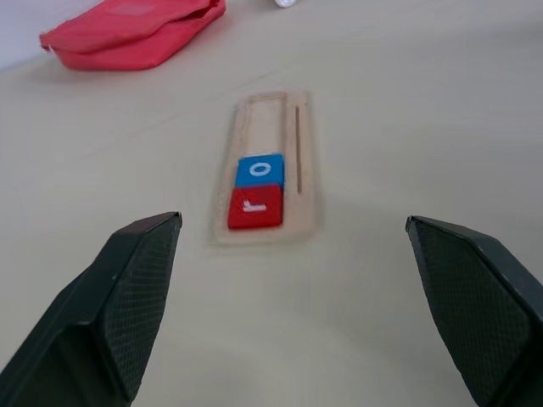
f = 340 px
what is distance of the spot at pixel (114,344) to the camera
Use cm. Answer in JSON.
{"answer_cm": 6.0}

The spot at pixel (327,149) is less than 59 cm from camera, true? Answer in JSON.
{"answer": true}

Need depth of the spot at pixel (245,186) from the camera. Use cm. Answer in JSON.
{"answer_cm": 22.5}

dist the spot at pixel (265,170) to the spot at pixel (508,326) in cm? Answer in JSON.
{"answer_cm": 18.4}

How far is the spot at pixel (265,170) from where the picture was taken in cm? Answer in JSON.
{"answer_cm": 23.3}

